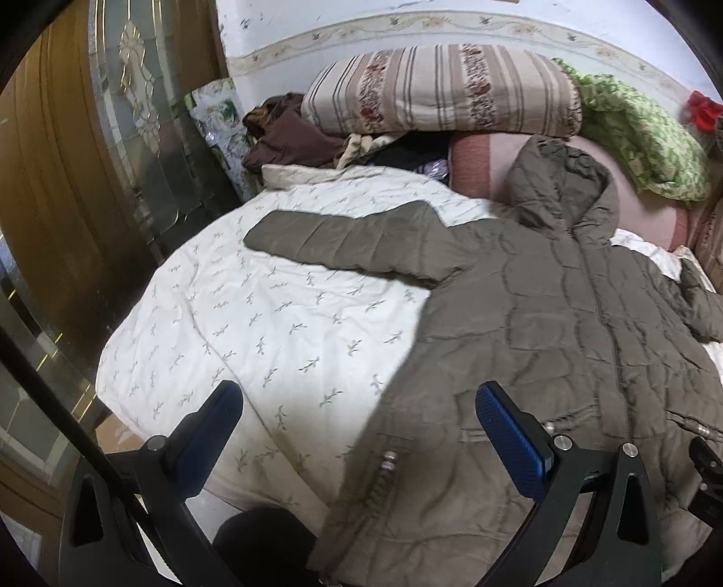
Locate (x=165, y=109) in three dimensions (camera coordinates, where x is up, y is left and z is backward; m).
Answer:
(0.656, 0.659, -0.595)

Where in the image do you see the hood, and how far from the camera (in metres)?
(565,181), 0.452 metres

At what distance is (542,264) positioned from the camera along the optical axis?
1.170ft

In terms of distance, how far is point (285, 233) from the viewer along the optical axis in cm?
50.7

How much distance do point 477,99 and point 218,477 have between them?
81.8 cm

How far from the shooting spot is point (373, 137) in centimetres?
67.2

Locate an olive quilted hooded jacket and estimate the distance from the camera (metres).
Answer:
(556, 325), 0.267 metres

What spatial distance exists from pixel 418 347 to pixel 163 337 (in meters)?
0.372

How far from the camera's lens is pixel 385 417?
0.743 feet

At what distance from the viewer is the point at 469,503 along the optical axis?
0.157 m

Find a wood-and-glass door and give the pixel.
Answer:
(91,181)

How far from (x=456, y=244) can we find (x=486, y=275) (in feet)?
0.198

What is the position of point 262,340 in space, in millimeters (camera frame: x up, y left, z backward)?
(-48, 124, -339)

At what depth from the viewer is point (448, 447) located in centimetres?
19.8

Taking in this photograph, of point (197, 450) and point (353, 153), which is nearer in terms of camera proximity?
point (197, 450)

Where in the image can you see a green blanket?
(642, 136)

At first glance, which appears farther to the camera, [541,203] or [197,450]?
[541,203]

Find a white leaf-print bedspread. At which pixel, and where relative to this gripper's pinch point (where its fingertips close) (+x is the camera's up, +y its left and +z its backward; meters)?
(253, 316), offset (0.015, 0.149, -0.243)

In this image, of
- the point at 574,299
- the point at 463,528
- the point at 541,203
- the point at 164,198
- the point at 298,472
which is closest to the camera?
the point at 463,528

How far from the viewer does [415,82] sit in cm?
52.0

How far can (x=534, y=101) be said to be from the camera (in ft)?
1.380

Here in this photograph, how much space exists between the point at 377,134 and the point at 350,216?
330 millimetres
